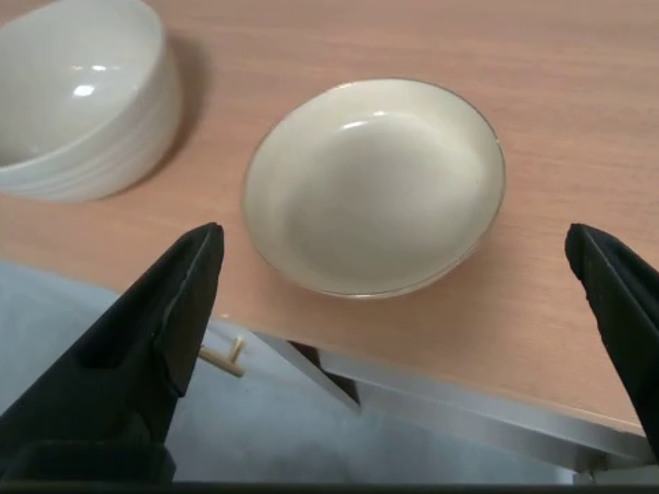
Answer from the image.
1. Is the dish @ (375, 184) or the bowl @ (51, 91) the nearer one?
dish
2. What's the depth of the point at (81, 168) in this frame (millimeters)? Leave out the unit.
243
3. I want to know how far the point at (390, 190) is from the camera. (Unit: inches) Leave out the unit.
9.9
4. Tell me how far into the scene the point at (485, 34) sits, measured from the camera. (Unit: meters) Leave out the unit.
0.306
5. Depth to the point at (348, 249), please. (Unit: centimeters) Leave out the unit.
23.8
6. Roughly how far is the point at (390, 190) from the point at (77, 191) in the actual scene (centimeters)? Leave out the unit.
17.3
